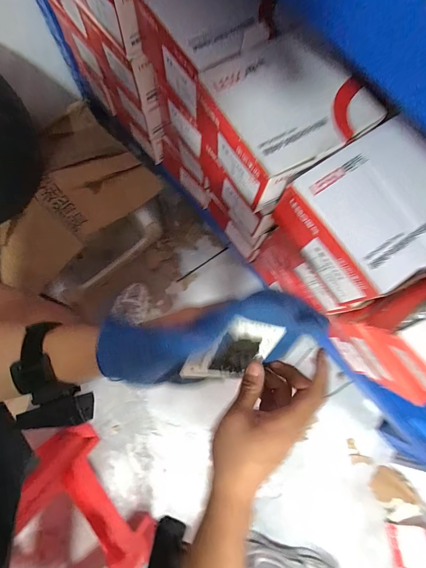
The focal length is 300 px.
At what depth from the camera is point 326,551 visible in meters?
0.823

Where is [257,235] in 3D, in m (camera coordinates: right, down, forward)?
(0.082, -0.090, 0.554)

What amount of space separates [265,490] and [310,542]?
0.578ft

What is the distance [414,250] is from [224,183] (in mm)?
302

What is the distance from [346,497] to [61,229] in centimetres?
108.3

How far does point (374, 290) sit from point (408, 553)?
937 millimetres

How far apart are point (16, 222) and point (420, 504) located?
1.338 m

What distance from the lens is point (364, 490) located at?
86.7cm

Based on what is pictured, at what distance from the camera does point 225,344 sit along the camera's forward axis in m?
0.288

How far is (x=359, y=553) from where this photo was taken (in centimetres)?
83.6

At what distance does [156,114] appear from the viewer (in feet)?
2.135

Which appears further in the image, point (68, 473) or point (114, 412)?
point (114, 412)

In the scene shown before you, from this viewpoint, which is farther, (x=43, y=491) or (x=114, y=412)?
(x=114, y=412)

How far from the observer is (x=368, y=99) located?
1.307 feet

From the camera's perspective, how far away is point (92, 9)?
0.481 metres

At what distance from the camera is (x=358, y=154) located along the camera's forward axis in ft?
1.248

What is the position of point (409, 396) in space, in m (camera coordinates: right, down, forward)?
(0.306, 0.176, 0.465)

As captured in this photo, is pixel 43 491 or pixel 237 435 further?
pixel 43 491

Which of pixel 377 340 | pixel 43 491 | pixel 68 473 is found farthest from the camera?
pixel 68 473

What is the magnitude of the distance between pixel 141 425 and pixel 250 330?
2.396 feet

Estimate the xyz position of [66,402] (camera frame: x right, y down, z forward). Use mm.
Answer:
(-148, 120, 302)

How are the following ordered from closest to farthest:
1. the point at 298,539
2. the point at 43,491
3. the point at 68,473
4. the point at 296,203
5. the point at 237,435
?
the point at 237,435 → the point at 296,203 → the point at 43,491 → the point at 68,473 → the point at 298,539

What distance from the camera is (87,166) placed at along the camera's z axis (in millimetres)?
802
